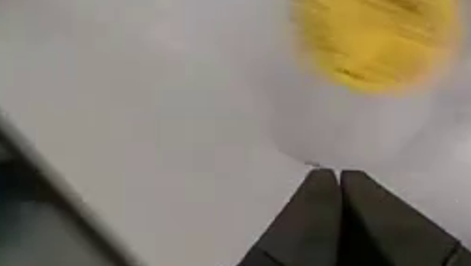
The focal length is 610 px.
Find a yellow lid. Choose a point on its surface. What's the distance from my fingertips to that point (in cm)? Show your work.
Where the fingertips would meet: pixel (343, 194), depth ≈ 10.9 cm
Yellow lid: pixel (376, 12), depth ≈ 17.5 cm
Forward = object depth − fingertip depth = 17.5 − 10.9 = 6.6 cm
Right of the fingertips ≈ 1.6 cm
Down from the fingertips ≈ -4.1 cm
Total distance = √(forward² + right² + down²) = √(6.6² + 1.6² + (-4.1)²) = 7.9 cm
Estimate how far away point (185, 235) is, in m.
0.39
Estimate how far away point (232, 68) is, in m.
0.33
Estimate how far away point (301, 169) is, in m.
0.34
